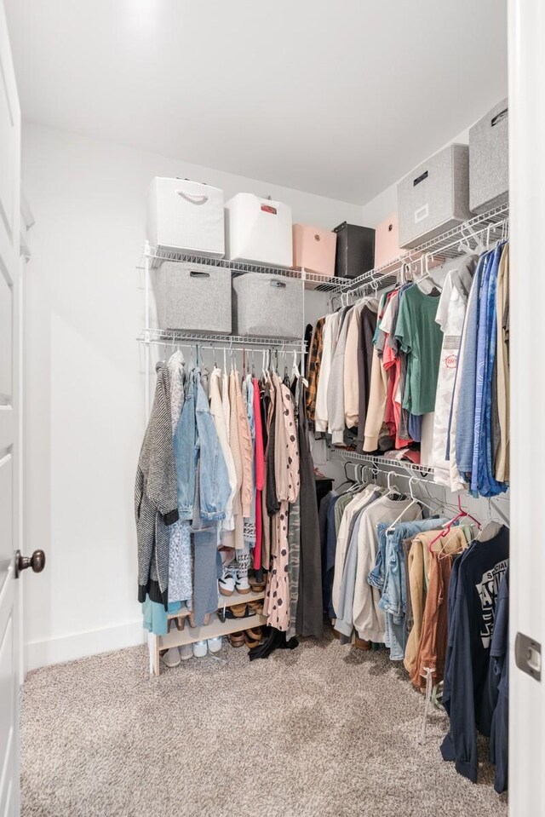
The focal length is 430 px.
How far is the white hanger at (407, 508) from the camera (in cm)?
223.6
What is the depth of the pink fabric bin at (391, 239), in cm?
241.4
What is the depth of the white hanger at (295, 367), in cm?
253.9
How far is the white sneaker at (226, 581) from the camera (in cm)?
233.4
